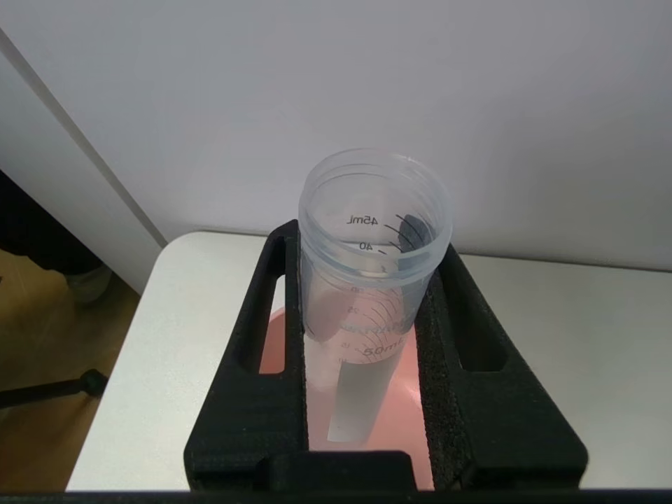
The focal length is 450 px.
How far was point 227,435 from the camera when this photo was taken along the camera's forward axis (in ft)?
0.225

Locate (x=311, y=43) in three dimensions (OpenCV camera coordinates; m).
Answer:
(-0.010, -0.086, 0.184)

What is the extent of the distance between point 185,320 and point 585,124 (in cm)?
26.2

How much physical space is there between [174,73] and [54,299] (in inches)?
49.32

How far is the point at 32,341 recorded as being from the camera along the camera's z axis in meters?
1.162

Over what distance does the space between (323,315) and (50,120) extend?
9.21 inches

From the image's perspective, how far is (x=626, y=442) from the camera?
249mm

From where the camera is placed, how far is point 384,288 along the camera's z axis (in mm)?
97

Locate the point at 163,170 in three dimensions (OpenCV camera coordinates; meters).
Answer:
(-0.108, -0.051, 0.278)

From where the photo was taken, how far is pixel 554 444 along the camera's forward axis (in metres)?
0.067

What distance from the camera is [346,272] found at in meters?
0.095

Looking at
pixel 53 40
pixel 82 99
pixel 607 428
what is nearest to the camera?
pixel 53 40

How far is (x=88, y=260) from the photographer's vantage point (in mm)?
1069

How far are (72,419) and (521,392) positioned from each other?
1203mm

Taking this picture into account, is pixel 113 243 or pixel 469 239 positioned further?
pixel 113 243

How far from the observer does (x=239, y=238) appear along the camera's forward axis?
0.336 meters

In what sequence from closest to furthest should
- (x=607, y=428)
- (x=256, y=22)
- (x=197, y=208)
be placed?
(x=256, y=22), (x=607, y=428), (x=197, y=208)

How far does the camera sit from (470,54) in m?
0.180

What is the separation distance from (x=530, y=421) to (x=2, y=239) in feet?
3.370

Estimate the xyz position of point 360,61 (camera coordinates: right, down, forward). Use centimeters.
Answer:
(1.0, -8.0, 18.9)

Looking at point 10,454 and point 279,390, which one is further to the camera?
point 10,454

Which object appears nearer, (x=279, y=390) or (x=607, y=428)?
(x=279, y=390)

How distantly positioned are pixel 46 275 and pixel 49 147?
1.193 metres
